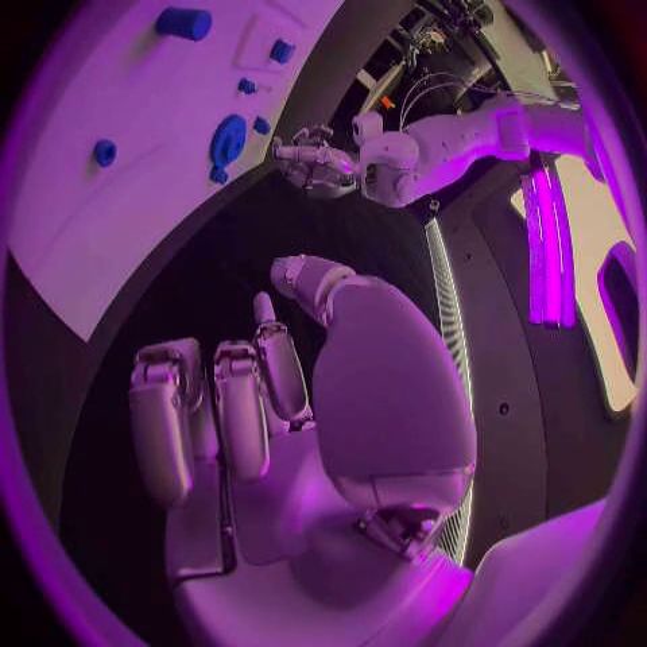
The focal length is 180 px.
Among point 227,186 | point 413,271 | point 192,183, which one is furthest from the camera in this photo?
point 413,271

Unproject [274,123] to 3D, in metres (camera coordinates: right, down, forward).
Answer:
(-0.083, -0.298, 0.253)

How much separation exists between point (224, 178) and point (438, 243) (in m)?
2.592

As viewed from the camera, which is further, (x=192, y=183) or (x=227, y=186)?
(x=227, y=186)

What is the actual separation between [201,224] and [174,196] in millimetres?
125

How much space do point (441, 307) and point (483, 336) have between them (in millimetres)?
541

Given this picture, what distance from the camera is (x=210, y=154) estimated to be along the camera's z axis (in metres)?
0.166

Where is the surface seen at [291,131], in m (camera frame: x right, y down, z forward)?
(-0.068, -0.387, 0.357)

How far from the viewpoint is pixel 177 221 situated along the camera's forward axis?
18.9 cm

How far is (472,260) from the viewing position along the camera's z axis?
1463mm

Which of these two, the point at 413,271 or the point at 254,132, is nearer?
the point at 254,132

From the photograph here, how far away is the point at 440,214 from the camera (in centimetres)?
219.2

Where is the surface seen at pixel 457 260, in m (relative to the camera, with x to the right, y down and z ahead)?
(1.556, -0.569, 1.649)

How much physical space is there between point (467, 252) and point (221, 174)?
228.0 cm

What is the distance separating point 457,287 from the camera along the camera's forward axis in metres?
1.530

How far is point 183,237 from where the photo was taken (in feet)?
0.779

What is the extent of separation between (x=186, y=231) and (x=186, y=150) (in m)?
0.133

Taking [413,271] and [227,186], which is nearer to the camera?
[227,186]

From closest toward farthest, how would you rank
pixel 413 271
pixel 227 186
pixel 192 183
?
pixel 192 183, pixel 227 186, pixel 413 271

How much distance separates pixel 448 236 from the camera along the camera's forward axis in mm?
1899

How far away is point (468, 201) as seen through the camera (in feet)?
5.719

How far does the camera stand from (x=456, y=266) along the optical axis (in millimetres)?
1639

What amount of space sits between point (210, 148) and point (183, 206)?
7.2 cm
